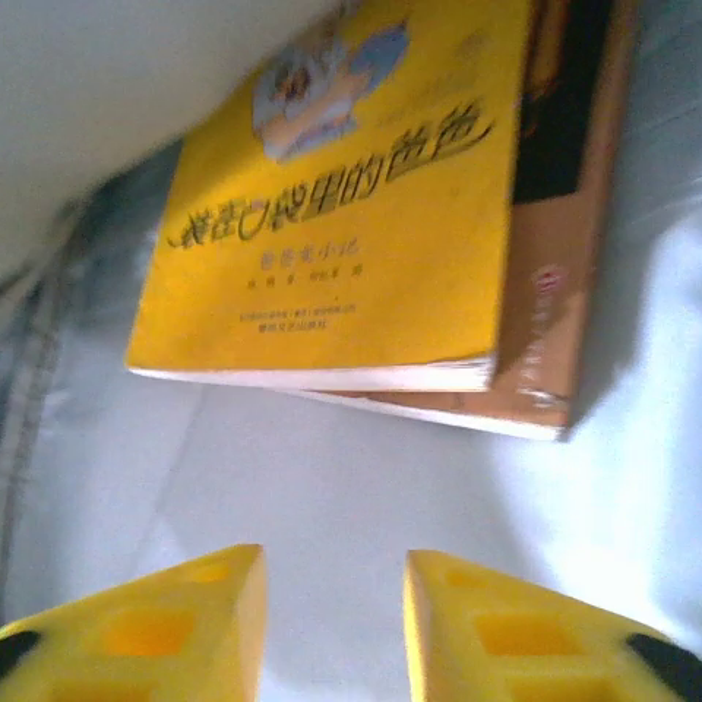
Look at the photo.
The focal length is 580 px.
Is the brown book left or right of the robot hand?
A. left B. right
B.
For this image, determine the depth of the brown book.
A. 8.9 centimetres B. 14.8 centimetres C. 24.8 centimetres
B.
